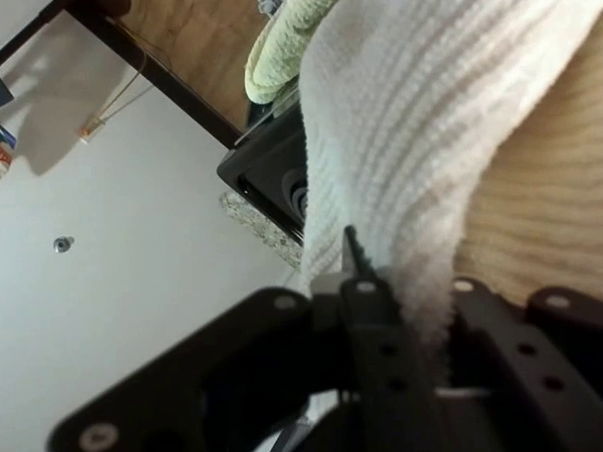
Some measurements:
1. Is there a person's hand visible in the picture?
No, none is visible.
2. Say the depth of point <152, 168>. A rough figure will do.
8ft
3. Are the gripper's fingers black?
Yes, the gripper's fingers are black.
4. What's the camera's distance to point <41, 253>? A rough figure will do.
7ft
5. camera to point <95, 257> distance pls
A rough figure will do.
8ft
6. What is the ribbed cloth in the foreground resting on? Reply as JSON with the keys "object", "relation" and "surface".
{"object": "white ribbed cloth", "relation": "on", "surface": "wood-grain surface"}
